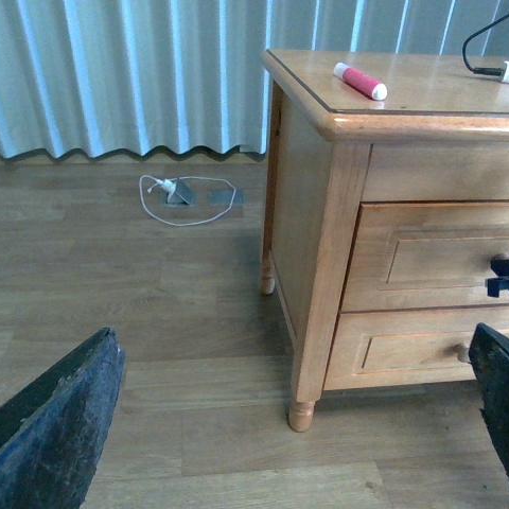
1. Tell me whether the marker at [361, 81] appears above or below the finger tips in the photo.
above
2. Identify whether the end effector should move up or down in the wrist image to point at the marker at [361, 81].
up
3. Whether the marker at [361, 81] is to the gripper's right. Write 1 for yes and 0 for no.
1
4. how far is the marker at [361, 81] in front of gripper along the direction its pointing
15.9 in
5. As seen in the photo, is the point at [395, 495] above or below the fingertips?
below
